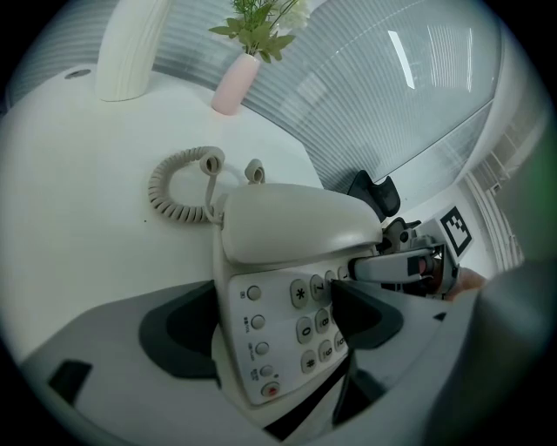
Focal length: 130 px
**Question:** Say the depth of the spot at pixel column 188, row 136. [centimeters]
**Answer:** 14.3 centimeters.

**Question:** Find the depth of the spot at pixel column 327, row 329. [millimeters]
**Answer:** 86 millimeters.

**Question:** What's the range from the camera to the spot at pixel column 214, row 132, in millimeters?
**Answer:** 180 millimeters.

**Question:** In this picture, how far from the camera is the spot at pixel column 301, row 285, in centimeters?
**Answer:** 8.5 centimeters.

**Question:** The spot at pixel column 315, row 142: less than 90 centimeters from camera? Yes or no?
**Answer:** Yes.

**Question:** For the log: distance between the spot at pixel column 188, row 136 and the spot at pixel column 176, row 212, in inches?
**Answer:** 5.0 inches.

